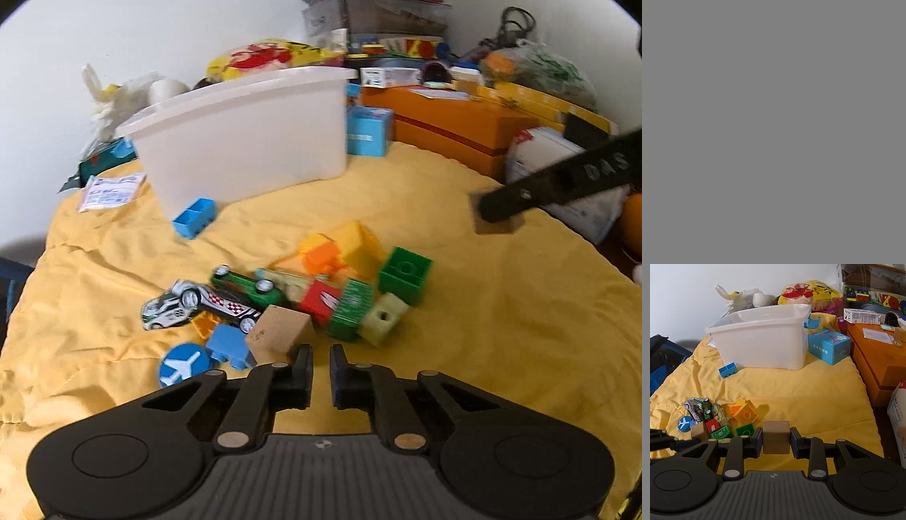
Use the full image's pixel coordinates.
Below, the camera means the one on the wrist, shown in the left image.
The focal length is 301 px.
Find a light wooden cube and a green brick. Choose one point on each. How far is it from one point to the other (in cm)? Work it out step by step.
Light wooden cube: pixel (280, 334), depth ≈ 15.8 cm
Green brick: pixel (405, 274), depth ≈ 19.7 cm
Offset across the image ≈ 8.6 cm
Depth offset = 19.7 - 15.8 = 3.9 cm
Distance = sqrt(offset across the image^2 + depth offset^2) = sqrt(8.6^2 + 3.9^2) = 9.4 cm
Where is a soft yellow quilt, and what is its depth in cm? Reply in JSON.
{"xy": [482, 341], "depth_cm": 17.1}
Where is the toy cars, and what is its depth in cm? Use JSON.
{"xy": [201, 306], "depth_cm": 19.6}
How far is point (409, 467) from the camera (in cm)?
5.1
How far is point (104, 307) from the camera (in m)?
0.22
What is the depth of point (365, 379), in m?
0.10
